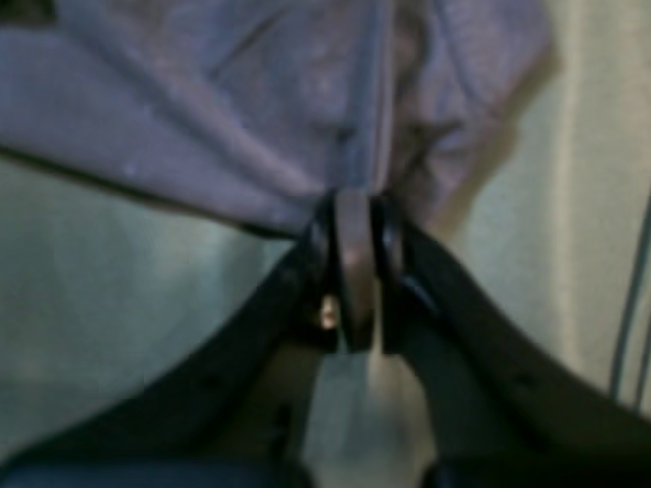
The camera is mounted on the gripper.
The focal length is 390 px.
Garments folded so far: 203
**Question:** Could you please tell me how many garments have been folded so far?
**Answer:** So far, 203 garments have been folded.

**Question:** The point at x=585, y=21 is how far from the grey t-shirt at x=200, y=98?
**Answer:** Just about 11.7 cm.

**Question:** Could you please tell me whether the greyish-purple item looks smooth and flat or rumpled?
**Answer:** It looks rumpled.

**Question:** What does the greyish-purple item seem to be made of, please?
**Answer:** Fabric.

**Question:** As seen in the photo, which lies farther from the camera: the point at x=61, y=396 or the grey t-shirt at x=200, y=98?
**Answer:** It's the point at x=61, y=396.

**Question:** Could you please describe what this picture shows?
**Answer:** A blurry close-up shows a dark two-fingered gripper at a piece of greyish-purple cloth lying on a pale greenish surface.

